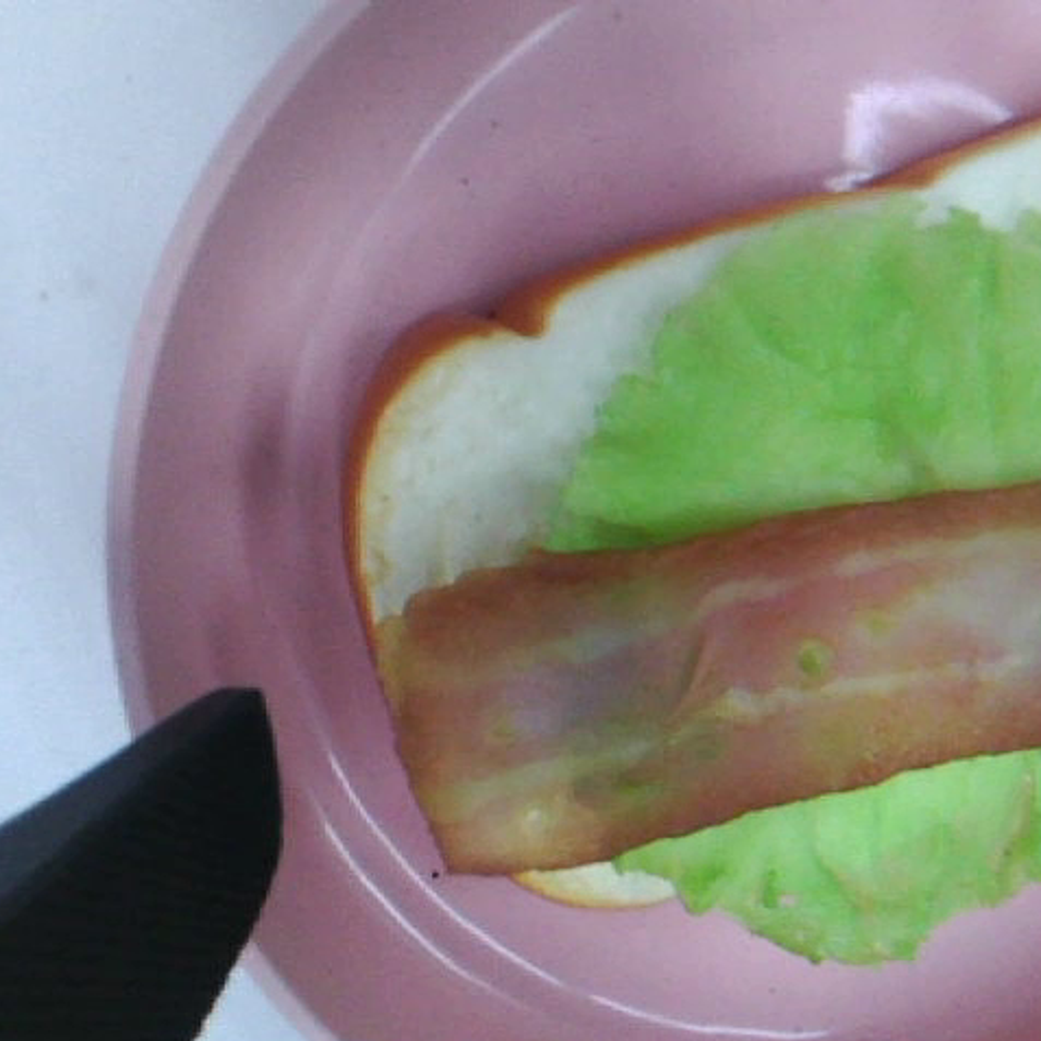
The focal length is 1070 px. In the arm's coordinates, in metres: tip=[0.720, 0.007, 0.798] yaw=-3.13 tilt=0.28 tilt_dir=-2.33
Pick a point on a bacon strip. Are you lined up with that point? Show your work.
Bacon strip: pixel (596, 703)
Spot straight below the gripper: (634, 677)
Gap right in the image ≈ -0.006 m
Gap up in the image ≈ -0.003 m
Image right, in the arm's axes = (cos(yaw), sin(yaw)) = (cos(-3.13), sin(-3.13)) = (-1.000, -0.012)
Image up, in the arm's axes = (-sin(yaw), cos(yaw)) = (0.012, -1.000)
Move = gap right × image right + gap up × image up = -0.006 × (-1.000, -0.012) + (-0.003) × (0.012, -1.000) = (0.006, 0.003) m
Target = tip + move = (0.720, 0.007) + (0.006, 0.003) = (0.726, 0.010) m
Length of the move = √(0.006² + 0.003²) = 0.007 m
Lined up (within 0.02 m)? 0.007 < 0.02, so yes
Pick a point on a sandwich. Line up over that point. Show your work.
Sandwich: pixel (760, 535)
Spot straight below the gripper: (634, 677)
Gap right in the image ≈ 0.019 m
Gap up in the image ≈ 0.018 m
Image right, in the arm's axes = (cos(yaw), sin(yaw)) = (cos(-3.13), sin(-3.13)) = (-1.000, -0.012)
Image up, in the arm's axes = (-sin(yaw), cos(yaw)) = (0.012, -1.000)
Move = gap right × image right + gap up × image up = 0.019 × (-1.000, -0.012) + 0.018 × (0.012, -1.000) = (-0.019, -0.018) m
Target = tip + move = (0.720, 0.007) + (-0.019, -0.018) = (0.701, -0.011) m
Length of the move = √((-0.019)² + (-0.018)²) = 0.026 m
Lined up before the move (within 0.02 m)? 0.026 ≥ 0.02, so no
